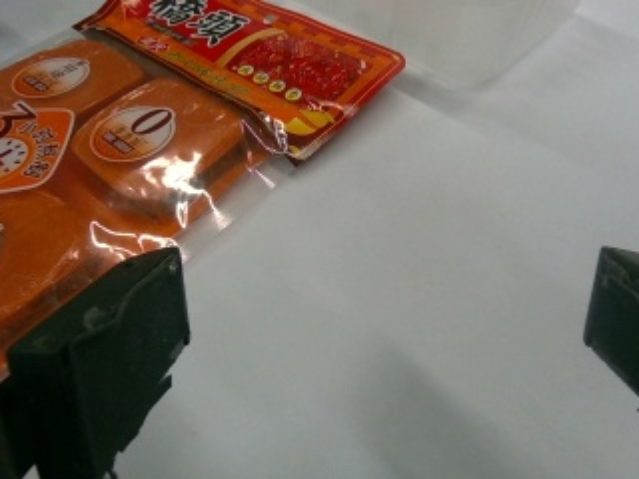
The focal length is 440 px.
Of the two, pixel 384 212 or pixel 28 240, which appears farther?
pixel 384 212

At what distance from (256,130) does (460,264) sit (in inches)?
4.35

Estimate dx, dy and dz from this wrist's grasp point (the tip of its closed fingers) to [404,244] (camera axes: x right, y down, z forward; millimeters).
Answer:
(20, -4, 71)

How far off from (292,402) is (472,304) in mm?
77

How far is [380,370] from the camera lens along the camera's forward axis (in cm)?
15.4

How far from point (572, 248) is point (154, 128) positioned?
0.613 ft

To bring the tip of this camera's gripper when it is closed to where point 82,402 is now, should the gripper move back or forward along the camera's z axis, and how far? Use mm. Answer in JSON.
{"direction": "back", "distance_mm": 50}

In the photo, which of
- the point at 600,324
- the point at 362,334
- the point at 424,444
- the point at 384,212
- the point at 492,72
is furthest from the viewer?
the point at 492,72

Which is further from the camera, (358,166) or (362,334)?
(358,166)

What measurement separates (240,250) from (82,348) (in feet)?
0.410

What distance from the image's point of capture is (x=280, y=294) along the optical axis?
0.174m

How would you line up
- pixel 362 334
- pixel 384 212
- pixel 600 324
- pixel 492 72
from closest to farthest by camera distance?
pixel 600 324 → pixel 362 334 → pixel 384 212 → pixel 492 72

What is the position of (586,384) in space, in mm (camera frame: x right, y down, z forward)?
(94, 51, 147)

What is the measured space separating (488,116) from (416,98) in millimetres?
40

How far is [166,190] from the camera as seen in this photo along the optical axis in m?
0.180

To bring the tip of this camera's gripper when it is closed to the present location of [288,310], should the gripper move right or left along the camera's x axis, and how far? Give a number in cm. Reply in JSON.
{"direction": "left", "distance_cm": 2.8}

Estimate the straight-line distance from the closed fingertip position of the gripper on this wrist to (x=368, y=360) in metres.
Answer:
0.059

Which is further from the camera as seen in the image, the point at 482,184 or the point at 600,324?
the point at 482,184

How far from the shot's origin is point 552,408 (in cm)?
14.3

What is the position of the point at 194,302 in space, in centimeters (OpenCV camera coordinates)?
(-4.9, 2.5, 17.4)

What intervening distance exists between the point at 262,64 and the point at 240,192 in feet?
0.264

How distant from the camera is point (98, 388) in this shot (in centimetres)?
6.5

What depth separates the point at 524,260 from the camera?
0.175 metres

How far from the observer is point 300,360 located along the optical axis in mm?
158

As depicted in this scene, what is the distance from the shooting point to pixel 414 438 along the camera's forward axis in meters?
0.141

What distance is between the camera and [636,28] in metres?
0.264

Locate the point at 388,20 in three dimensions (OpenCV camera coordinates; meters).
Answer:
(0.040, -0.126, 0.247)
